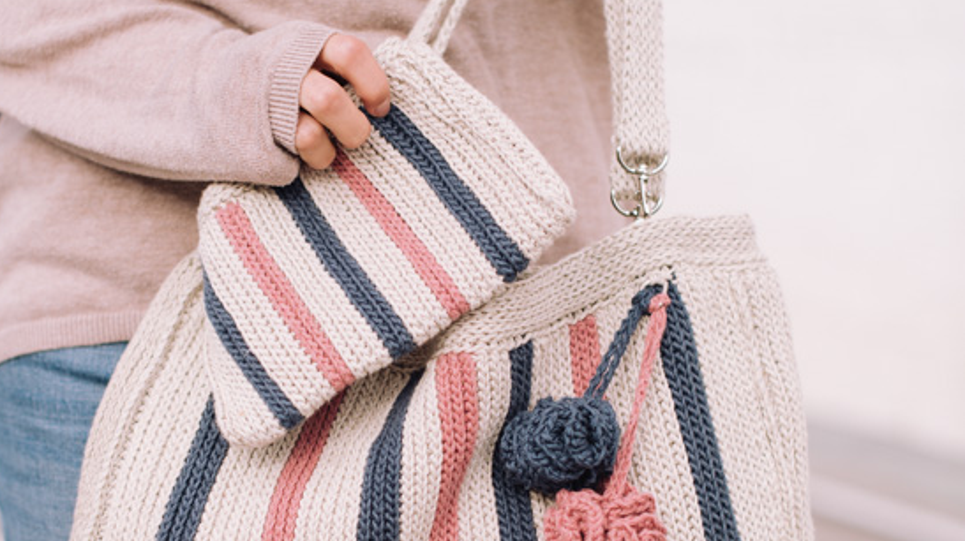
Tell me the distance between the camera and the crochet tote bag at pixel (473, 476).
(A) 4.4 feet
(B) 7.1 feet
A
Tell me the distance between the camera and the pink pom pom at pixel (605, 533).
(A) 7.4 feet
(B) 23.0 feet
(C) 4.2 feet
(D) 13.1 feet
C
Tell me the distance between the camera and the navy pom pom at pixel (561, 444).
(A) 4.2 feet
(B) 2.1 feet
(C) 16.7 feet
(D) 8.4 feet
A
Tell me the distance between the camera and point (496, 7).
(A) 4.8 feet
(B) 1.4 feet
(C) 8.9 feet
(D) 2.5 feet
A
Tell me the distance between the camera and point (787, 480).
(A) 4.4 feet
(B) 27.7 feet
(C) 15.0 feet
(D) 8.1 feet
A
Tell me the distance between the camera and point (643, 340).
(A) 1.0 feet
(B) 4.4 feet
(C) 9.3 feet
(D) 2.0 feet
B
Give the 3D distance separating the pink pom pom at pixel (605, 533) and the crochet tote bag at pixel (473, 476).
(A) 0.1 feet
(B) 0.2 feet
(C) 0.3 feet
C
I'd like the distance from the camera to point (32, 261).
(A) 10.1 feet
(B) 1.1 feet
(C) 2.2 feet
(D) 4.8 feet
D
